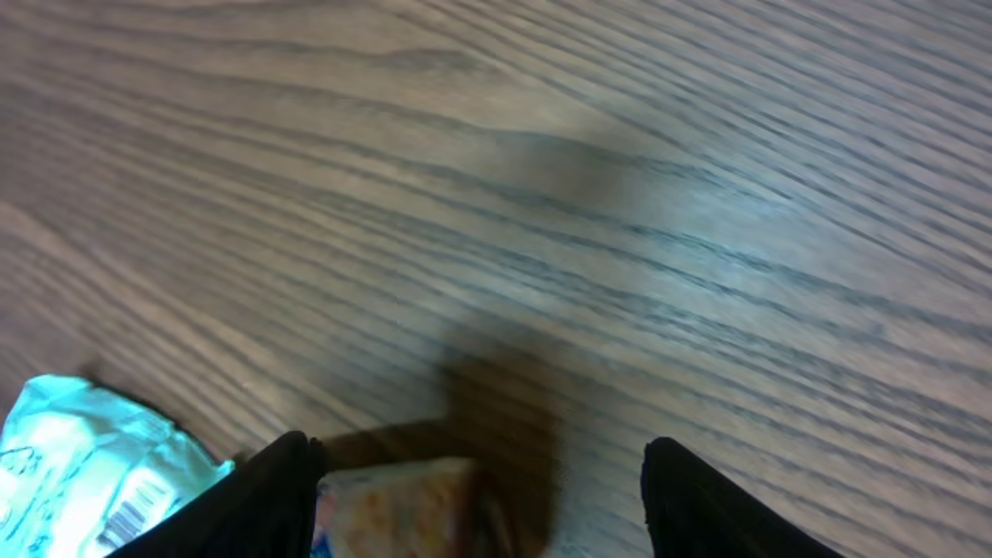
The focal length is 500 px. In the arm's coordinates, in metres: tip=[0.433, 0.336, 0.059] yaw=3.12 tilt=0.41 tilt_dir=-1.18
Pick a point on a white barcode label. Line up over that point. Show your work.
White barcode label: at (146, 496)
Spot straight below the gripper: (527, 376)
Error right in the picture ≈ -0.123 m
Error up in the picture ≈ -0.043 m
Picture right, in the arm's axes = (cos(yaw), sin(yaw)) = (cos(3.12), sin(3.12)) = (-1.000, 0.022)
Picture up, in the arm's axes = (-sin(yaw), cos(yaw)) = (-0.022, -1.000)
Move = error right · picture right + error up · picture up = -0.123 · (-1.000, 0.022) + (-0.043) · (-0.022, -1.000) = (0.124, 0.040) m
Target = tip + move = (0.433, 0.336) + (0.124, 0.040) = (0.557, 0.376) m
Distance to move = √(0.124² + 0.040²) = 0.130 m
Already lined up (within 0.02 m)? 0.130 ≥ 0.02, so no
